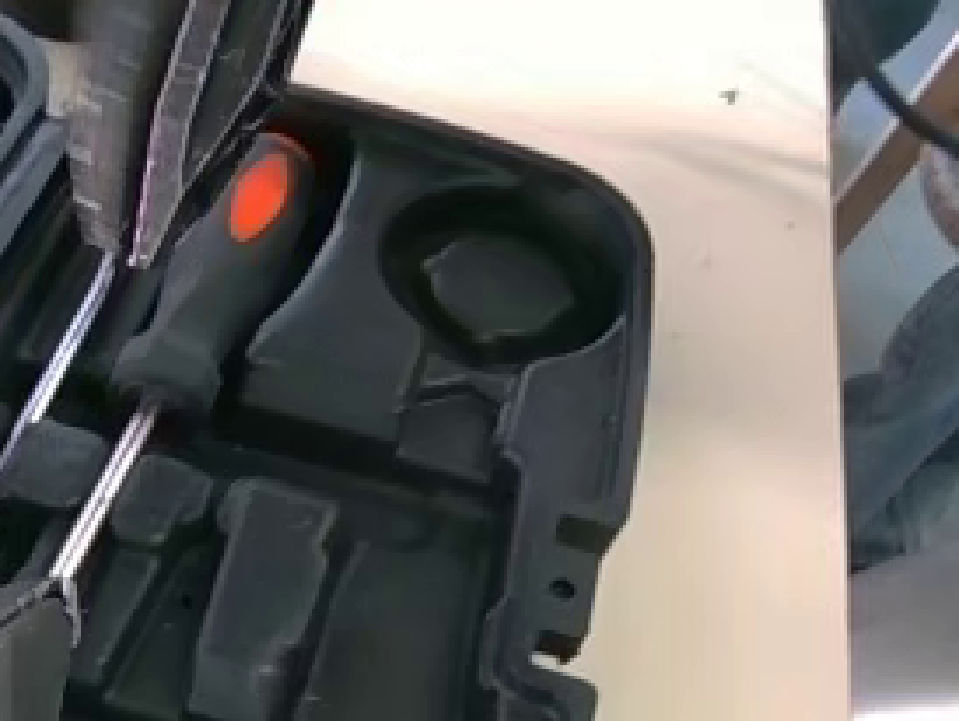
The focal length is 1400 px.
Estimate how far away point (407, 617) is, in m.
0.262
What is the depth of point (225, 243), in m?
0.283
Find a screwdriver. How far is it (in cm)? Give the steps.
Position in the image: (236, 271)
Opposite edges: (128, 345), (214, 399)
Size in pixels = √((214 − 128)² + (399 − 345)²) = 102 px
True size ≈ 2.1 cm
Distance from the camera = focal length × true size ÷ size in pixels = 1400 × 2.1 ÷ 102 = 28.8 cm
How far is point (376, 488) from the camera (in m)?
0.274
